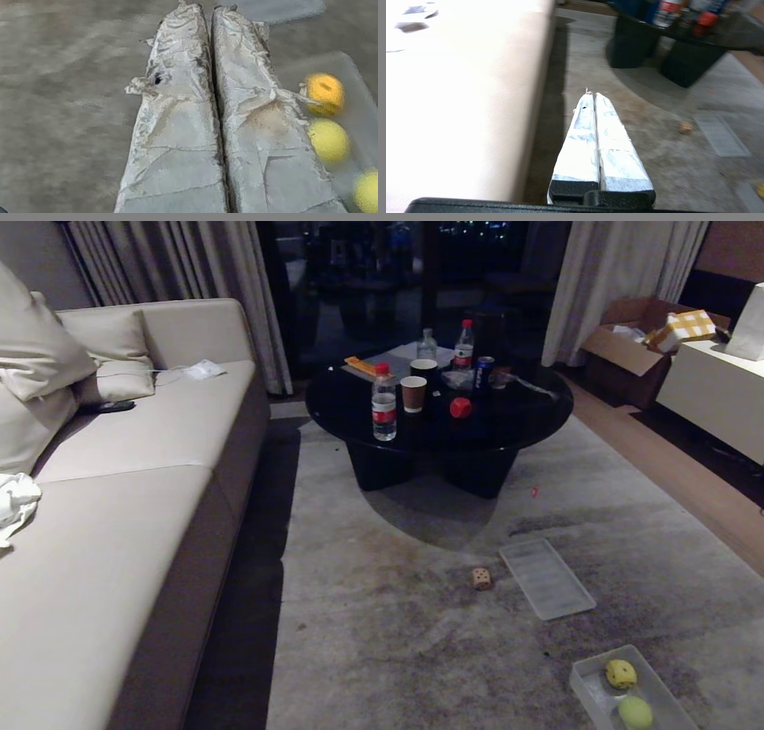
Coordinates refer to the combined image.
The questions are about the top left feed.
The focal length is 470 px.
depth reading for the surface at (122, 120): 81.3 centimeters
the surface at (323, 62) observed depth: 78.4 centimeters
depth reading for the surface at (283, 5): 91.4 centimeters
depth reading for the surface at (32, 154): 79.4 centimeters
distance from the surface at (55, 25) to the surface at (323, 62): 52.0 centimeters
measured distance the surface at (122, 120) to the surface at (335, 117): 35.8 centimeters
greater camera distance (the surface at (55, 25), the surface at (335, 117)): the surface at (55, 25)
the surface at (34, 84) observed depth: 85.7 centimeters
